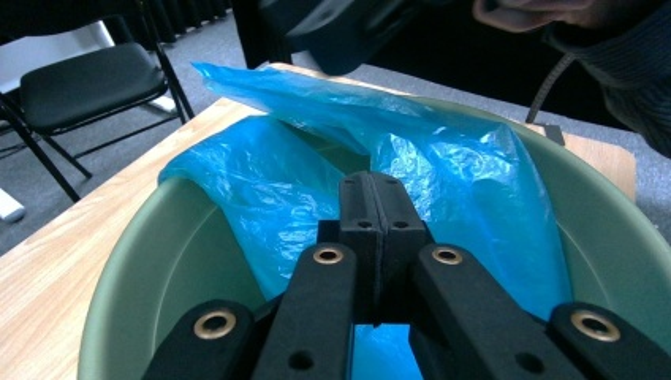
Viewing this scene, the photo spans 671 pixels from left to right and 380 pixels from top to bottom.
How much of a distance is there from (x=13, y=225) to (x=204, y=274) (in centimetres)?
150.2

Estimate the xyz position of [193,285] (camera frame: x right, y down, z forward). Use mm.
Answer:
(-72, 48, 174)

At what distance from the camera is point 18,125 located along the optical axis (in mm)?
890

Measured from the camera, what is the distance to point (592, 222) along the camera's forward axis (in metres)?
0.15

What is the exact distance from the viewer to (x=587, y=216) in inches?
6.18

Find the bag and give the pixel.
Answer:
[443,167]

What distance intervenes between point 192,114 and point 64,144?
0.80 meters

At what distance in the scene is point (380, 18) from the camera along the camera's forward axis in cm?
11.0

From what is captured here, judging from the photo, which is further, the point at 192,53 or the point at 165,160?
the point at 192,53

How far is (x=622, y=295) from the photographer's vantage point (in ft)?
0.46

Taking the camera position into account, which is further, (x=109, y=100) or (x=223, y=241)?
(x=109, y=100)

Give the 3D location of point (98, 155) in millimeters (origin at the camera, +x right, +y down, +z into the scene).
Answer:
(-1012, -148, 1459)

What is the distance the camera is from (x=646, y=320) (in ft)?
0.40

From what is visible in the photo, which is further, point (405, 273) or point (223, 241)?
point (223, 241)

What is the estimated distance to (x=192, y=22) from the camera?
2.27 metres

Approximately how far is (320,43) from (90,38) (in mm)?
1968

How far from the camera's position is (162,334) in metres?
0.15

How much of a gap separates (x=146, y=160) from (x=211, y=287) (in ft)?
1.24
